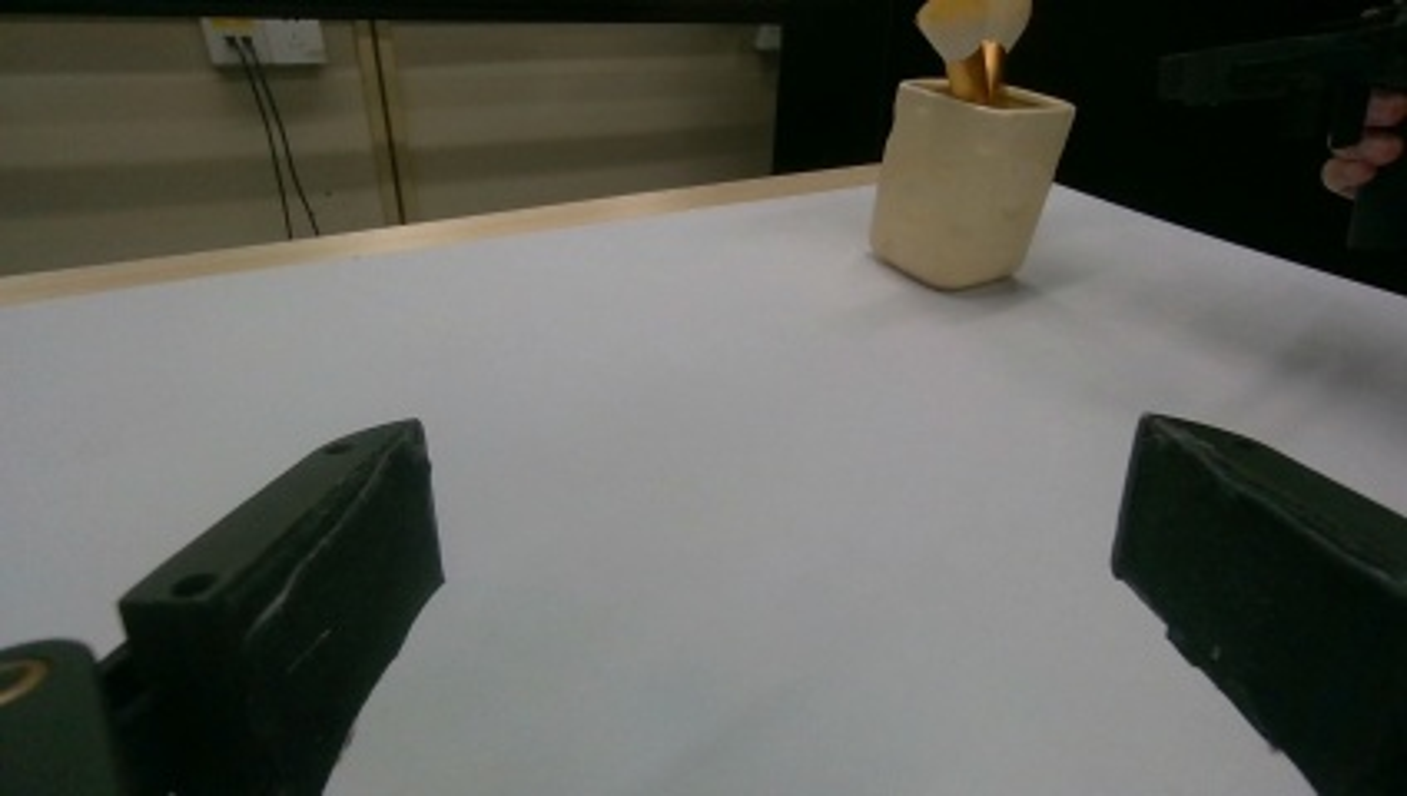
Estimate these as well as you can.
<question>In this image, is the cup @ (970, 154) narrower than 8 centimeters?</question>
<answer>no</answer>
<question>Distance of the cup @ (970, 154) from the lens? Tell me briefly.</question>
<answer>The depth of the cup @ (970, 154) is 39.6 centimeters.</answer>
